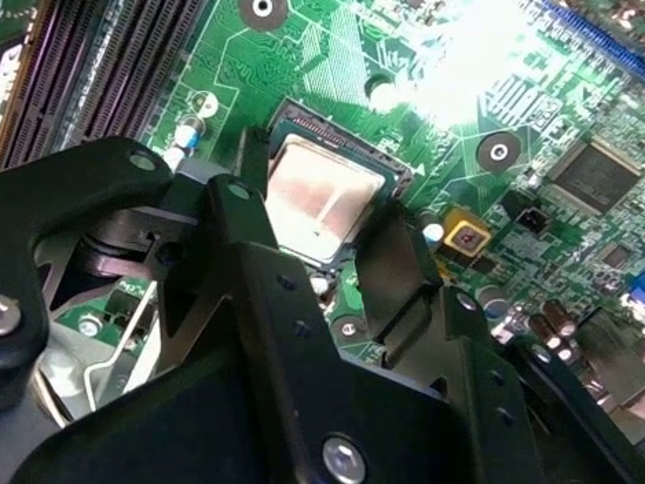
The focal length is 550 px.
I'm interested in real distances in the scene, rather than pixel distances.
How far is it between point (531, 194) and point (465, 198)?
19mm

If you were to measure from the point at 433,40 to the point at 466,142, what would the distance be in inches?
1.18

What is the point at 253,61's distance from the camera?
137mm

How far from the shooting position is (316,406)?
0.069m

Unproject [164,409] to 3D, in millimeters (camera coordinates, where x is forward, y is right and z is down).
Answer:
(65, -19, 20)

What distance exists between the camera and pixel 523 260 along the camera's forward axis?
0.572 ft

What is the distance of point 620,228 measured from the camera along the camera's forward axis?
169 mm

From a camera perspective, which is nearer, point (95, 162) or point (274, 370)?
point (274, 370)

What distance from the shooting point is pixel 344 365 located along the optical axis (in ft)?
0.257

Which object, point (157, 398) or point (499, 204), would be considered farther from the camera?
point (499, 204)

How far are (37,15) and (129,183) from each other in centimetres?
5.6

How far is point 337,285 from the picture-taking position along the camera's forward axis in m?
0.176

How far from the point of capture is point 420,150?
153 millimetres

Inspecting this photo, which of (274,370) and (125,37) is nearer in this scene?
(274,370)

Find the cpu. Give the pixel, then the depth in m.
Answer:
[319,198], 0.152 m

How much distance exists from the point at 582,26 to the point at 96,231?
0.116 m

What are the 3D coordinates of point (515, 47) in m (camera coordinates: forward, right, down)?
(0.139, 0.048, -0.049)

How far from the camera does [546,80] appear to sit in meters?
0.144
